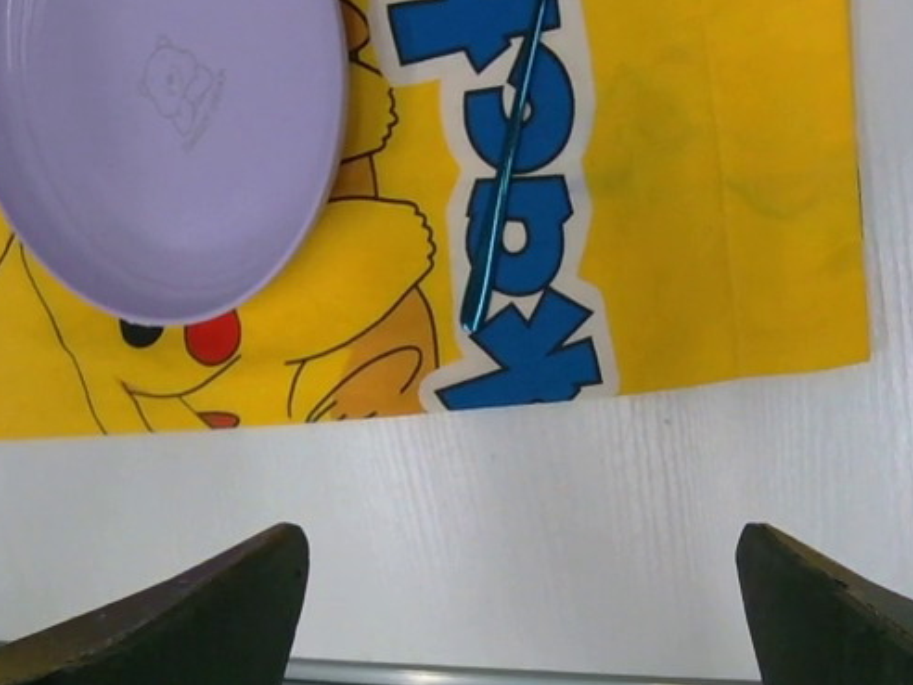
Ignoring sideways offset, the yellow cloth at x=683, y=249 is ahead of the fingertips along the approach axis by 14 cm.
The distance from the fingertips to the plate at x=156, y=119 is 29 cm.
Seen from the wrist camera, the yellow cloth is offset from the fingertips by 6 cm to the right.
